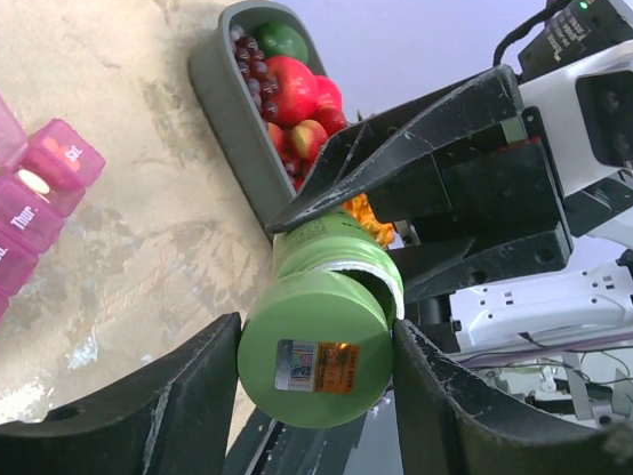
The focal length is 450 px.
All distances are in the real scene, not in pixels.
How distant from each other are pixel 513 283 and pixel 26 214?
471 millimetres

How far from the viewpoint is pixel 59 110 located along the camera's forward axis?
1.022 ft

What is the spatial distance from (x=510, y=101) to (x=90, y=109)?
0.292 m

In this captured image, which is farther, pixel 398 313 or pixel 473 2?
pixel 473 2

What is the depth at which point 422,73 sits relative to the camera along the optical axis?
0.718 metres

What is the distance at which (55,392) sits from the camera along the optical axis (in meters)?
0.256

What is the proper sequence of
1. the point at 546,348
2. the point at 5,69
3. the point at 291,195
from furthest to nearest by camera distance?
the point at 546,348 > the point at 291,195 > the point at 5,69

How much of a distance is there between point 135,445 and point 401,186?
0.200 metres

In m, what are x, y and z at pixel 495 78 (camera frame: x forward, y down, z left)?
(0.181, -0.066, -0.074)

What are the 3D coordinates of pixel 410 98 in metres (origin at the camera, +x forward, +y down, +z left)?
(0.739, -0.230, -0.157)

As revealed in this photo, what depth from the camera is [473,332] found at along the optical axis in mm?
502

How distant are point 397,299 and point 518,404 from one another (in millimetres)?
80

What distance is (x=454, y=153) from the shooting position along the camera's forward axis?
0.225m

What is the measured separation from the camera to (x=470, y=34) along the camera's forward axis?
67.6 cm

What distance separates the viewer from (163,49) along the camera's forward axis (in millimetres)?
430

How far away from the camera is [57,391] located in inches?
10.13

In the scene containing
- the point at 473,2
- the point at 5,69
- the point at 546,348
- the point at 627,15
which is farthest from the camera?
the point at 546,348

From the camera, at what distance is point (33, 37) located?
311 mm

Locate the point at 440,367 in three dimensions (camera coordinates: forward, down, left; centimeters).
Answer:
(9.6, 2.8, -2.7)

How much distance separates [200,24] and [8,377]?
401 mm

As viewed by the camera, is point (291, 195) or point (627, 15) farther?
point (291, 195)

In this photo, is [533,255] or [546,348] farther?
[546,348]

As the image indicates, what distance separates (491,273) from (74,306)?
0.246 meters
